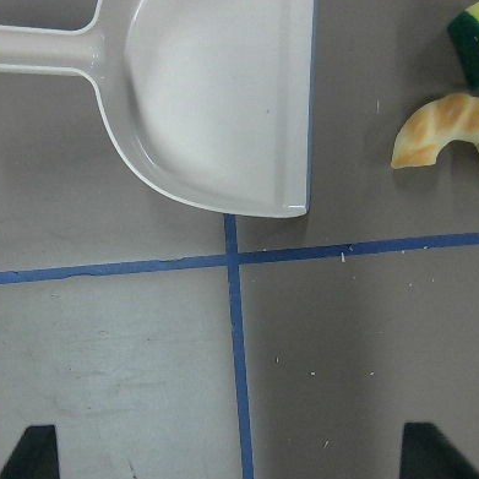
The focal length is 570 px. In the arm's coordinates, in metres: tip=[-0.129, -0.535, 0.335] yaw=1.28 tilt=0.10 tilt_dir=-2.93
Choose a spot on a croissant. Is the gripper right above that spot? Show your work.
Croissant: pixel (457, 116)
Spot straight below the gripper: (230, 288)
Error right in the picture ≈ 0.172 m
Error up in the picture ≈ 0.134 m
Picture right, in the arm's axes = (cos(yaw), sin(yaw)) = (cos(1.28), sin(1.28)) = (0.287, 0.958)
Picture up, in the arm's axes = (-sin(yaw), cos(yaw)) = (-0.958, 0.287)
Move = error right · picture right + error up · picture up = 0.172 · (0.287, 0.958) + 0.134 · (-0.958, 0.287) = (-0.079, 0.203) m
Target = tip + move = (-0.129, -0.535) + (-0.079, 0.203) = (-0.208, -0.332) m
Distance to move = √((-0.079)² + 0.203²) = 0.218 m
Lined up (within 0.02 m)? 0.218 ≥ 0.02, so no
